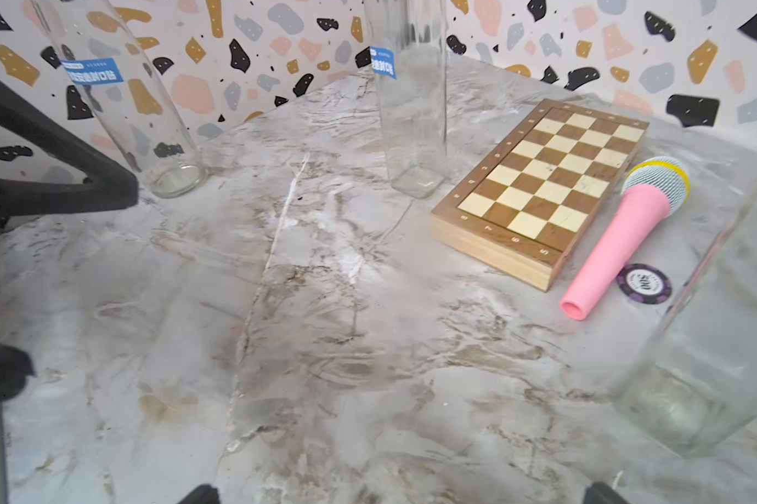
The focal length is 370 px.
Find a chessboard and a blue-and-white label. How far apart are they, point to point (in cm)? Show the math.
Chessboard: at (514, 217), depth ≈ 32.8 cm
Blue-and-white label: at (97, 70), depth ≈ 35.4 cm
Gap in the image plane ≈ 41.6 cm
Depth gap = 35.4 − 32.8 = 2.6 cm
Straight-line distance = √(gap in the image plane² + depth gap²) = √(41.6² + 2.6²) = 41.7 cm
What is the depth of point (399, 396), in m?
0.269
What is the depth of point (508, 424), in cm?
24.9
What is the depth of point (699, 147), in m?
0.414
